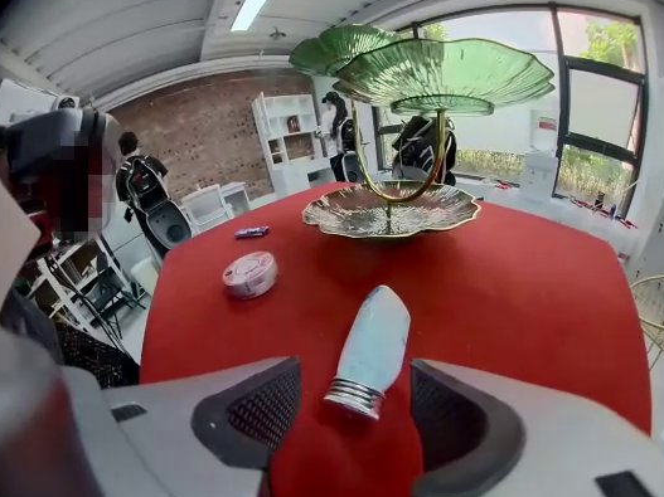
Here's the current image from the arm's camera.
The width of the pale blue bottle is four centimetres.
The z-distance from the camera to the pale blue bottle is eleven centimetres.
